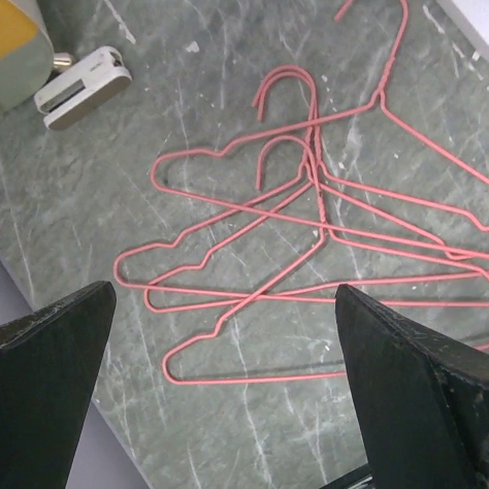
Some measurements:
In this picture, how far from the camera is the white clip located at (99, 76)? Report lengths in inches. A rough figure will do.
Close to 16 inches.
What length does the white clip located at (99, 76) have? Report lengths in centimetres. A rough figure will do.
Around 10 centimetres, longest side.
